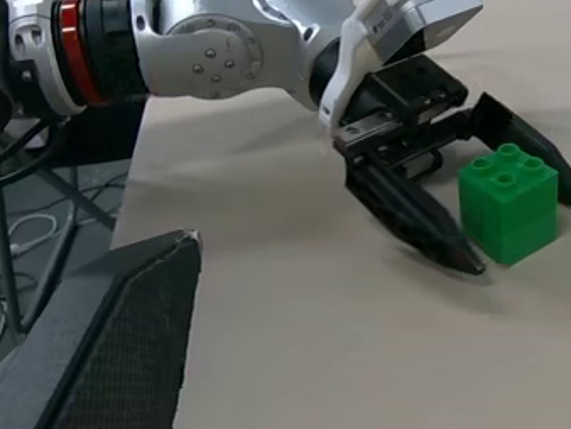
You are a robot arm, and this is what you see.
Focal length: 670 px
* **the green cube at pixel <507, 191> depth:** 27 cm.
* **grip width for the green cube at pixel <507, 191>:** 4 cm.
